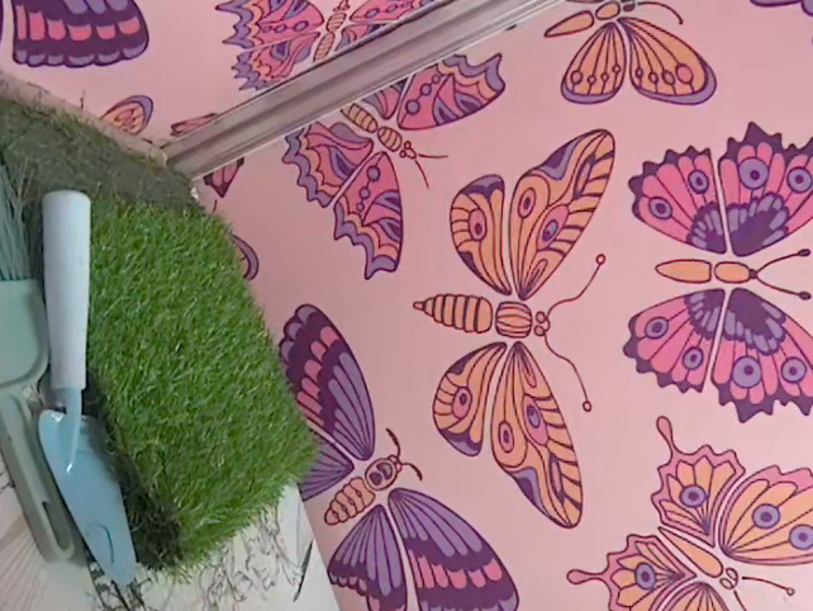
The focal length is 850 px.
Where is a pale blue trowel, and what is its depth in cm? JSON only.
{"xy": [67, 435], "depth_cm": 44.6}
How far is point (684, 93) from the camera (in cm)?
74.9
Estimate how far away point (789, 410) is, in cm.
72.8
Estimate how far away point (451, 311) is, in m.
0.800
